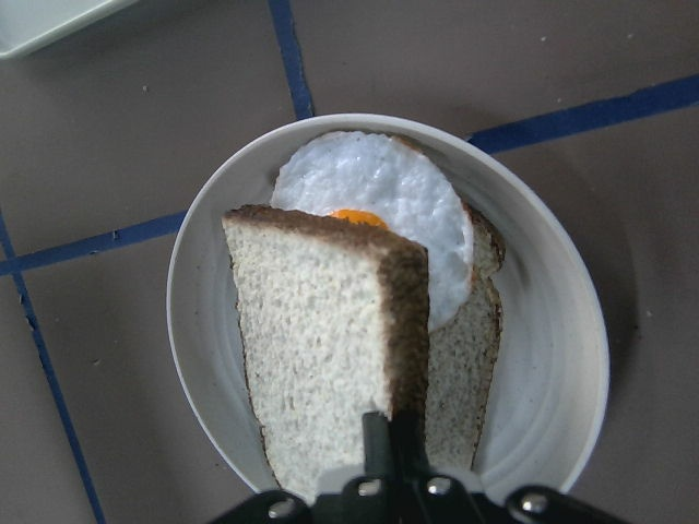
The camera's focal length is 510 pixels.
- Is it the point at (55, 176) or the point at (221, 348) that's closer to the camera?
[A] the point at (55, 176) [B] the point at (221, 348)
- [B]
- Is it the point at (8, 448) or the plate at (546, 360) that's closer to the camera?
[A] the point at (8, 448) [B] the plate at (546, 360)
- [B]
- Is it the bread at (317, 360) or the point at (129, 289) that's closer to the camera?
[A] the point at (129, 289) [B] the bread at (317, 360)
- [B]
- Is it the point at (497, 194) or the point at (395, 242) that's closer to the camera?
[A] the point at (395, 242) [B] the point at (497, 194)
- [A]
